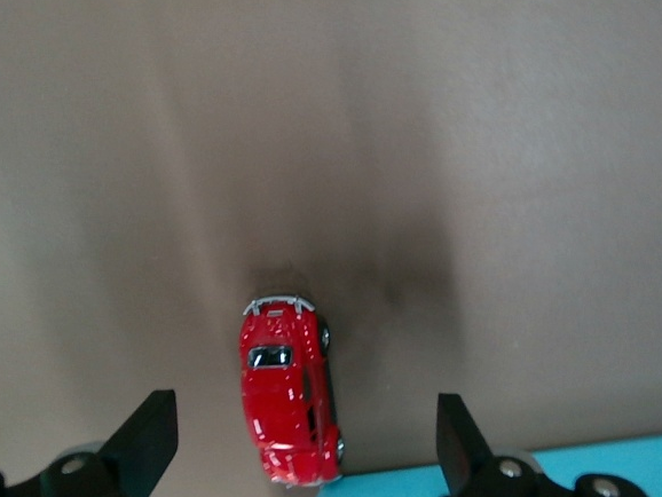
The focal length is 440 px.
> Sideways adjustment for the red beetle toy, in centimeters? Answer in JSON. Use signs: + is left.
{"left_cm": 1.5}
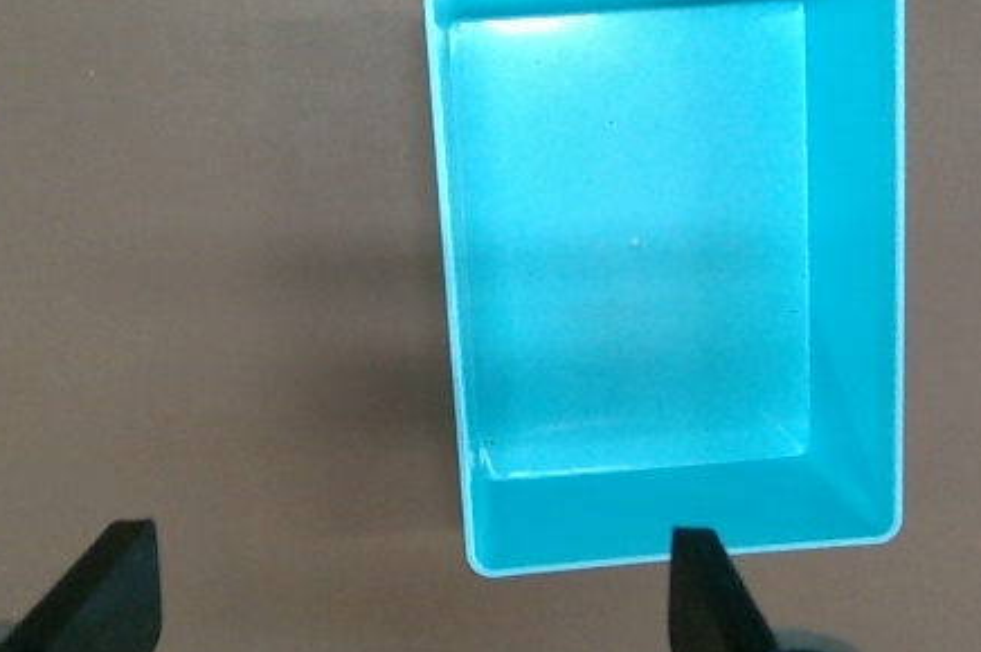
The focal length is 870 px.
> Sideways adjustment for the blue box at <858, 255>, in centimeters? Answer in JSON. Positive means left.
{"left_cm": -23.0}
